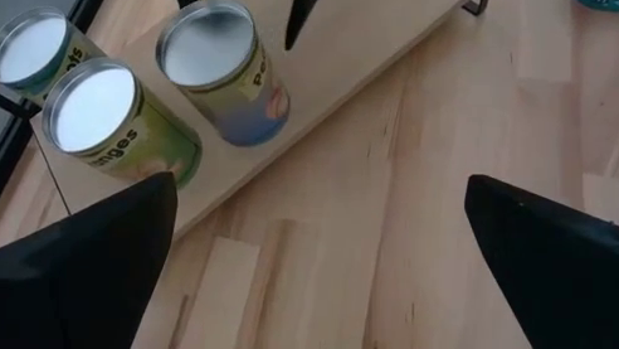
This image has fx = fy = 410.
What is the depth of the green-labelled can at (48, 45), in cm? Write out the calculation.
Actual size: about 6.3 cm
Opposite edges: (8, 86), (71, 23)
Size in the image = sqrt((71 - 8)^2 + (86 - 23)^2) = 89 px
Distance = focal length * actual size / size in the image = 410 * 6.3 / 89 = 29.0 cm
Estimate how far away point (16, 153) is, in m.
0.43
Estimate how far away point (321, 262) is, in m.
0.33
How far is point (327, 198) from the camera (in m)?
0.35
